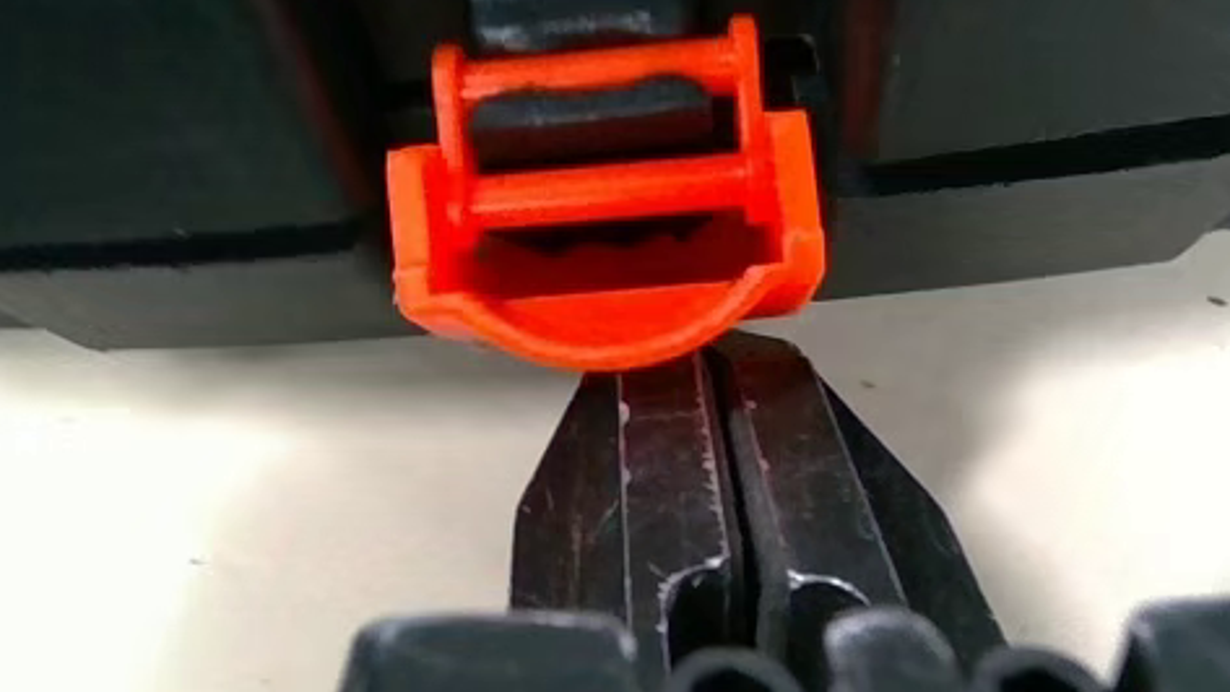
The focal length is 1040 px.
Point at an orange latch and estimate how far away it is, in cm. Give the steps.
Pixel: (620, 261)
Edge pixels: (394, 222), (816, 179)
Apparent size = sqrt((816 - 394)**2 + (222 - 179)**2) = 424 px
True size ~ 2.7 cm
Distance = focal length * true size / apparent size = 1040 * 2.7 / 424 = 6.6 cm
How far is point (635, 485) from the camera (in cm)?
7.1
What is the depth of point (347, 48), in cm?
6.9
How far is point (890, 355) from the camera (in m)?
0.107
